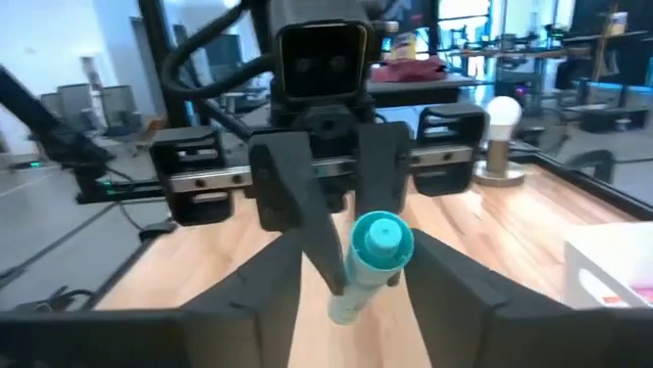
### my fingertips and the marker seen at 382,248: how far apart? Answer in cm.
2.2 cm

